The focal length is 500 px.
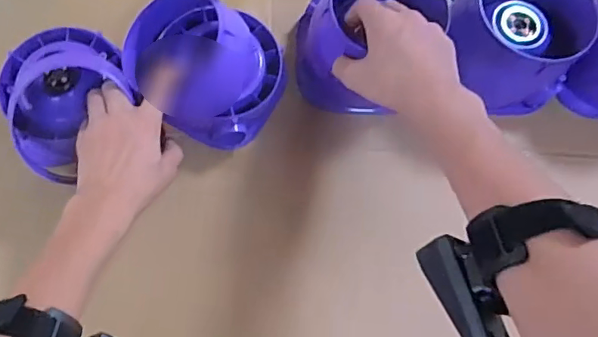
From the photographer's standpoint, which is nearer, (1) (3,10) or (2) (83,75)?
(2) (83,75)

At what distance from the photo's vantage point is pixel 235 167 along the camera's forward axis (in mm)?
520

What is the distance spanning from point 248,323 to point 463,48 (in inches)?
13.83

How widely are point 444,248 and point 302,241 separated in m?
0.190

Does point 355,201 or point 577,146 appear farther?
point 577,146

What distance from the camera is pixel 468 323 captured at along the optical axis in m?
0.337

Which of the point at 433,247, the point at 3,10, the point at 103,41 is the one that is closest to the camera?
the point at 433,247

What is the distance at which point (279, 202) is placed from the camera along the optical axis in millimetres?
523

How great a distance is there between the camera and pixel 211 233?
50.3 centimetres

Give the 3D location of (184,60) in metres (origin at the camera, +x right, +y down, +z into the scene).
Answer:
(-0.110, -0.103, 0.462)

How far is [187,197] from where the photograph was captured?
0.501m

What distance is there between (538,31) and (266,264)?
355 mm

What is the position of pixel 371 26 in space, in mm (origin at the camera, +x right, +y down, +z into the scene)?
(57, -121, 444)

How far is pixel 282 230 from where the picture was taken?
1.709 feet

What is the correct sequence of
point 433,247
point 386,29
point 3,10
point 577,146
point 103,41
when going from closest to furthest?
1. point 433,247
2. point 386,29
3. point 103,41
4. point 3,10
5. point 577,146

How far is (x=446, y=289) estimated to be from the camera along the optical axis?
0.351 meters

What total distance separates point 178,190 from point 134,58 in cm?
14.0

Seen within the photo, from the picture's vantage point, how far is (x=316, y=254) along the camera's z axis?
52.6 centimetres

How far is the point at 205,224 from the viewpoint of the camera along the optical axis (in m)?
0.502

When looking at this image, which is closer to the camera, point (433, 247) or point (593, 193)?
point (433, 247)

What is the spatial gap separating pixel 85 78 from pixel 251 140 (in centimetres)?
18.2

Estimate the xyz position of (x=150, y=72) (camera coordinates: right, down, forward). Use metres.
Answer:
(-0.139, -0.090, 0.446)

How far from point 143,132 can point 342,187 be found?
214 mm
